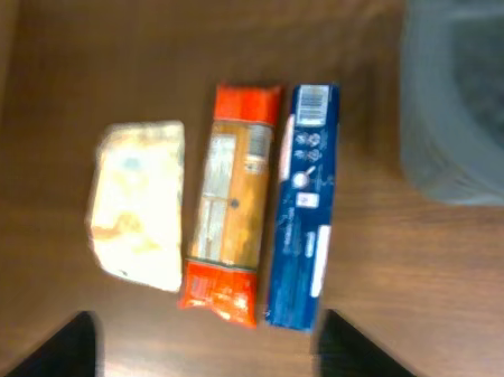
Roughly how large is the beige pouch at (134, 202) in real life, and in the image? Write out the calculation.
Actual size: about 23.0 cm
Edges: (133, 281), (137, 123)
Size in pixels = sqrt((137 - 133)^2 + (281 - 123)^2) = 158 px
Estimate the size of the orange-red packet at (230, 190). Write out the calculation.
Actual size: about 28.8 cm
Edges: (217, 313), (242, 87)
Size in pixels = sqrt((242 - 217)^2 + (313 - 87)^2) = 227 px
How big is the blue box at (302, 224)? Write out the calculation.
Actual size: about 26.2 cm
Edges: (293, 328), (315, 85)
Size in pixels = sqrt((315 - 293)^2 + (328 - 85)^2) = 244 px
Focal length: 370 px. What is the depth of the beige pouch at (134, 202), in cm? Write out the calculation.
Distance = focal length * actual size / size in pixels = 370 * 23.0 / 158 = 53.9 cm
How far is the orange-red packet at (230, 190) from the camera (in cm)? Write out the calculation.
Distance = focal length * actual size / size in pixels = 370 * 28.8 / 227 = 46.9 cm
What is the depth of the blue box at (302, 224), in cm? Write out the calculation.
Distance = focal length * actual size / size in pixels = 370 * 26.2 / 244 = 39.7 cm
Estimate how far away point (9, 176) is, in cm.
60.1
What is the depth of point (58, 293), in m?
0.538
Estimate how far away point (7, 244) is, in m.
0.579
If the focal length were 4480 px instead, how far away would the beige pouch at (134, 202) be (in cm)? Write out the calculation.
Distance = focal length * actual size / size in pixels = 4480 * 23.0 / 158 = 652.2 cm
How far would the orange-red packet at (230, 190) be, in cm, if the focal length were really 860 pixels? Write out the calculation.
Distance = focal length * actual size / size in pixels = 860 * 28.8 / 227 = 109.1 cm
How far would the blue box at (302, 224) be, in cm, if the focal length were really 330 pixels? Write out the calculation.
Distance = focal length * actual size / size in pixels = 330 * 26.2 / 244 = 35.4 cm
